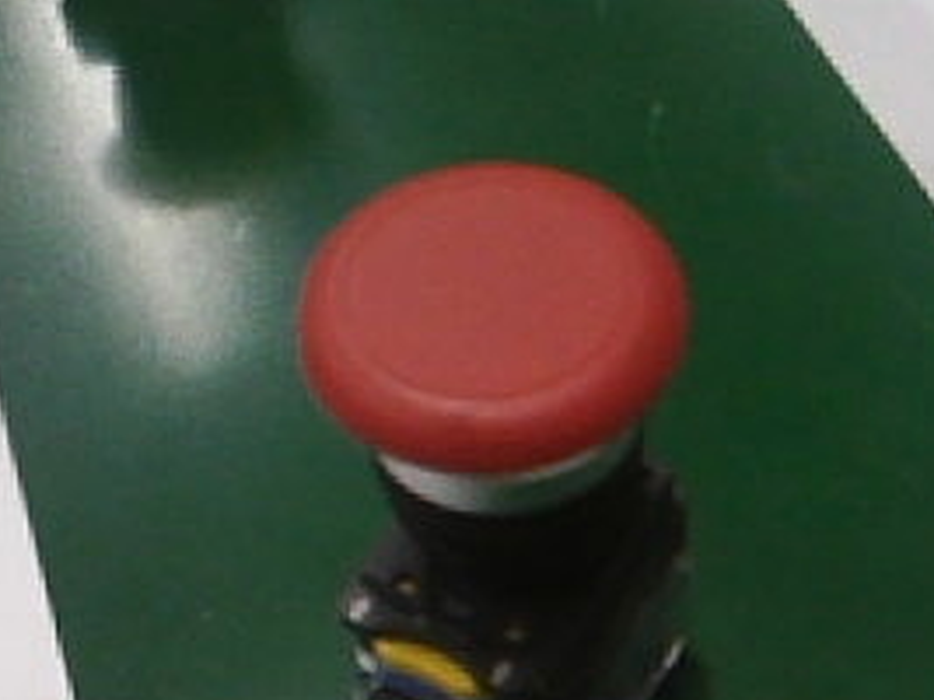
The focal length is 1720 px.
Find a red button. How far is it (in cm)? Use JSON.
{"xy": [498, 306], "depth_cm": 16.9}
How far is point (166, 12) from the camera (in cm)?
30.7
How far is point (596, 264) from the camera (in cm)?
17.1
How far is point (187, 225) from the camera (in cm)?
27.7
